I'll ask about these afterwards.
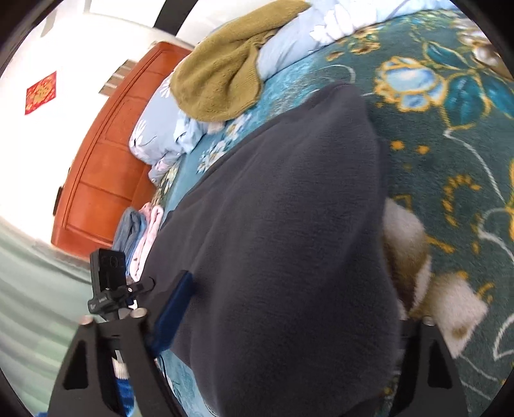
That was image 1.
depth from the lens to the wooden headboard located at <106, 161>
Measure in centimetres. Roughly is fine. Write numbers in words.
Ninety centimetres

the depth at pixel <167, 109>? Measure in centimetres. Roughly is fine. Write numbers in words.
Seventy-nine centimetres

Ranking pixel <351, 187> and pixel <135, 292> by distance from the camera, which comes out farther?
Pixel <135, 292>

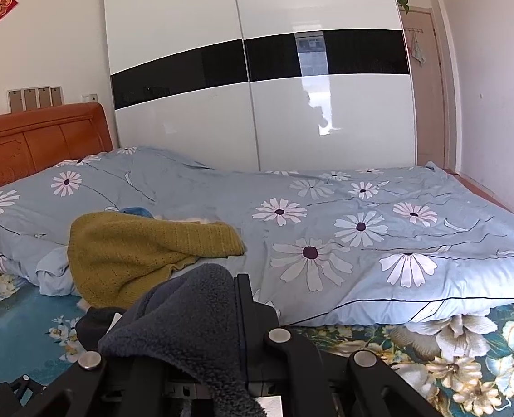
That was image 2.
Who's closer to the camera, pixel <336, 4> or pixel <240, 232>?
Pixel <240, 232>

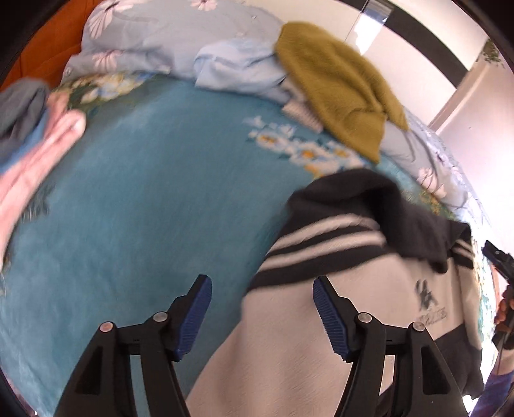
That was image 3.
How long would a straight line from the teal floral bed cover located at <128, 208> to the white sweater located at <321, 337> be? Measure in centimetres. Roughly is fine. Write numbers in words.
Twenty centimetres

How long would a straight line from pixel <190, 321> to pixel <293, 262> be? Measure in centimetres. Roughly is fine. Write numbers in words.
Nine centimetres

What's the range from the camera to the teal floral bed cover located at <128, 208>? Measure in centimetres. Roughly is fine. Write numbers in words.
Seventeen centimetres

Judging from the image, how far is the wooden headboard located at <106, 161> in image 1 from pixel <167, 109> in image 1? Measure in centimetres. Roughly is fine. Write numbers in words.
Fifty-two centimetres

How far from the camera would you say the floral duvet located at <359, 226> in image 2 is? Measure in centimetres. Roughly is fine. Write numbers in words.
Seventy-eight centimetres

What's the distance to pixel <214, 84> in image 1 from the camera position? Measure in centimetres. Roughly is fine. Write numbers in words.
Thirty-seven centimetres

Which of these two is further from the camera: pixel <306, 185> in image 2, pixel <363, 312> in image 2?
Pixel <306, 185> in image 2

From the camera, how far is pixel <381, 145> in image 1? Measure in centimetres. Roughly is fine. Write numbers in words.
Eleven centimetres

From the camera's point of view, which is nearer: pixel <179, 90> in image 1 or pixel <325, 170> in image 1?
Pixel <325, 170> in image 1

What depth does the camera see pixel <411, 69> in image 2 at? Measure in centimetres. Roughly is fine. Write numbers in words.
One hundred forty-three centimetres

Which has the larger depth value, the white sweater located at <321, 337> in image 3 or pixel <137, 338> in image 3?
The white sweater located at <321, 337> in image 3

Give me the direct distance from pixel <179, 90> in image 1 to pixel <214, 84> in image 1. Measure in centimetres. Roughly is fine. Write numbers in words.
Twelve centimetres

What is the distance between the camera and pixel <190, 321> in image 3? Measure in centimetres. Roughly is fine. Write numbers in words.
Eight centimetres

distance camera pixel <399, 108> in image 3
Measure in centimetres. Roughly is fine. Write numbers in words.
Thirty-eight centimetres

